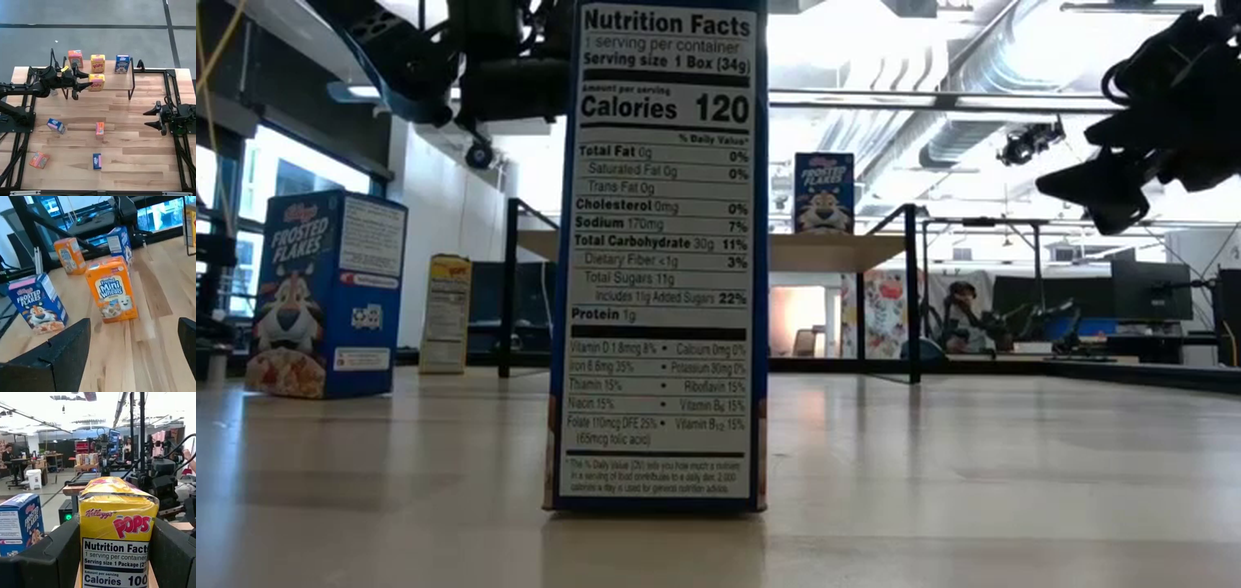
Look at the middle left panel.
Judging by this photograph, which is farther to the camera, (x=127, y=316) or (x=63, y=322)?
(x=63, y=322)

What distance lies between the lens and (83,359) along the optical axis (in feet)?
0.305

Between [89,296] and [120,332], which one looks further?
[89,296]

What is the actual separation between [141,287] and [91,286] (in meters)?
0.172

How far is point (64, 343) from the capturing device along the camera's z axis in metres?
0.074

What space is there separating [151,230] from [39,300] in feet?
2.044

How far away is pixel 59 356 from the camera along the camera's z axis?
0.067 m

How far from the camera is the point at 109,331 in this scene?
0.351 meters

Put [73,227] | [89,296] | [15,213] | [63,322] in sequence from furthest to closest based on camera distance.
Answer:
1. [15,213]
2. [73,227]
3. [89,296]
4. [63,322]

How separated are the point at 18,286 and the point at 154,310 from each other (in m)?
0.271

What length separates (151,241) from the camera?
0.713m

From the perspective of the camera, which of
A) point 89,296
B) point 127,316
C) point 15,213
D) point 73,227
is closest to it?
point 127,316

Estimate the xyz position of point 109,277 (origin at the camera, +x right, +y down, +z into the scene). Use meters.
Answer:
(0.022, -0.030, 0.317)

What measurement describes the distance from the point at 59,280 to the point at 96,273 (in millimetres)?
384

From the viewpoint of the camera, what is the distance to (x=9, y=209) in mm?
1367

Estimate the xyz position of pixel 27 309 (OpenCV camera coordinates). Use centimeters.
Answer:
(-14.2, 3.2, 38.5)

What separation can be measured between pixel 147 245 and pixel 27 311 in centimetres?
52.3

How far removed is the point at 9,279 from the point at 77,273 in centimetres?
38.7

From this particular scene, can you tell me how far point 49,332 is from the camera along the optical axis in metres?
0.415

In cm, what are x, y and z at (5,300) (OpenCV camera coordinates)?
(-150.0, 11.3, 310.7)

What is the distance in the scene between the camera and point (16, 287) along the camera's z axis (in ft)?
1.180

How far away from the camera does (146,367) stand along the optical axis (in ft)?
0.845
